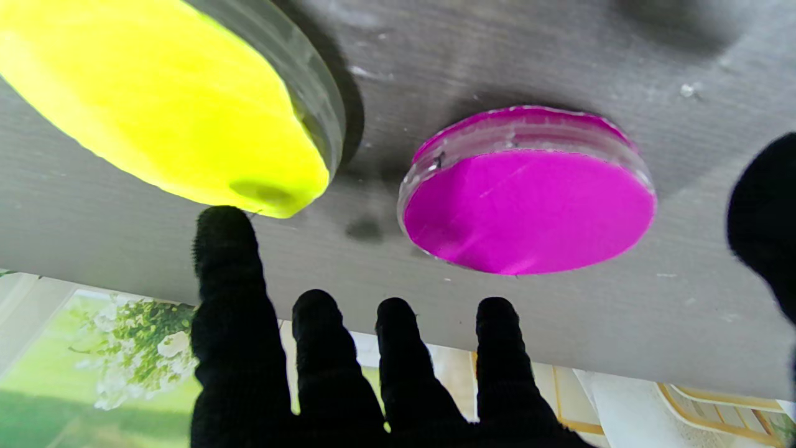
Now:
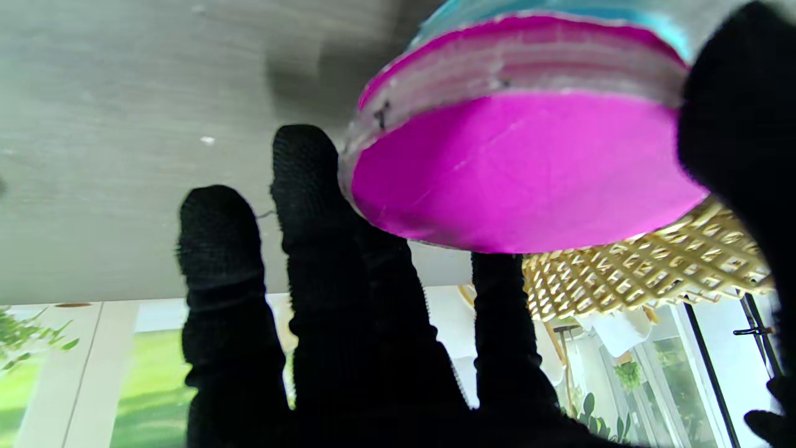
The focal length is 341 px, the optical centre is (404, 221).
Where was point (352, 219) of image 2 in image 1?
moved
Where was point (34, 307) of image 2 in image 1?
hidden
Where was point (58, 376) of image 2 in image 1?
hidden
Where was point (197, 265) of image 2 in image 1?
moved
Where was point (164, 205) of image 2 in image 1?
hidden
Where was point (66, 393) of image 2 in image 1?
hidden
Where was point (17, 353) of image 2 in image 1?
hidden
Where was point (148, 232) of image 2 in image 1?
hidden
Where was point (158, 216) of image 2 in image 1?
hidden
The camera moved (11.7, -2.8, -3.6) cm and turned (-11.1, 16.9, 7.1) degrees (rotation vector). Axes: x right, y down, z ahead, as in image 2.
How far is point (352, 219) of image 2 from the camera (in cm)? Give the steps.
In image 1: it moved, so can't triangulate
Depth ≈ 9.0 cm
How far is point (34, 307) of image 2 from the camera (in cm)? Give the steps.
In image 1: hidden, so can't triangulate
Depth ≈ 42.7 cm
